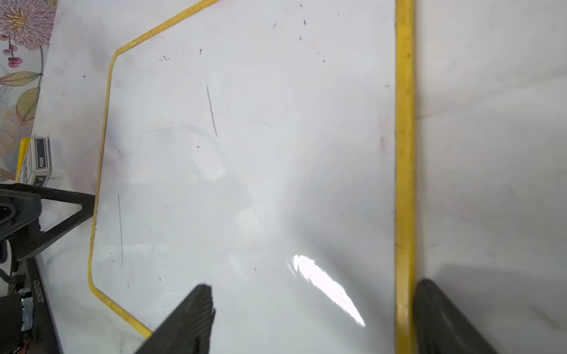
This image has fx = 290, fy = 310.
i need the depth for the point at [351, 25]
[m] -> 0.111 m
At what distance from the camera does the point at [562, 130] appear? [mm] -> 69 mm
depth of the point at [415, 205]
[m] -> 0.095 m
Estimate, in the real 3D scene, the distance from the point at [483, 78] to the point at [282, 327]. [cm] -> 12.2 cm
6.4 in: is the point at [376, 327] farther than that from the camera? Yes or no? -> no
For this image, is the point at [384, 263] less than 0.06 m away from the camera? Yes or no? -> no
